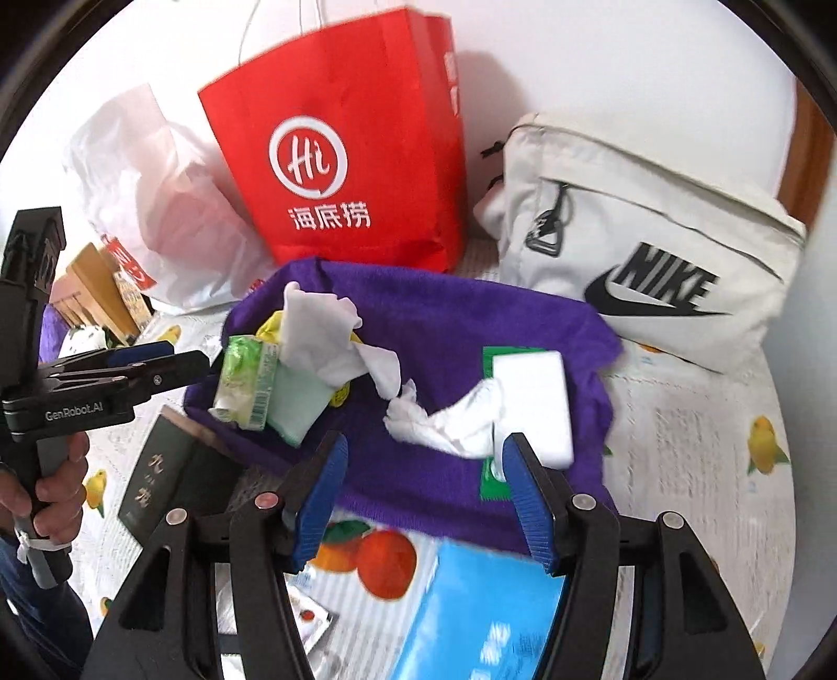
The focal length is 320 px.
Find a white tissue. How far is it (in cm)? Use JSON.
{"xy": [318, 322], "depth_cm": 22.9}
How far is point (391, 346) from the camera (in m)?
0.288
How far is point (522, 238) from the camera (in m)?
0.261
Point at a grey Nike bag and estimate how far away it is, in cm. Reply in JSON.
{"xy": [687, 258], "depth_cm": 18.6}
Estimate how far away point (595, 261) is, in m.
0.226
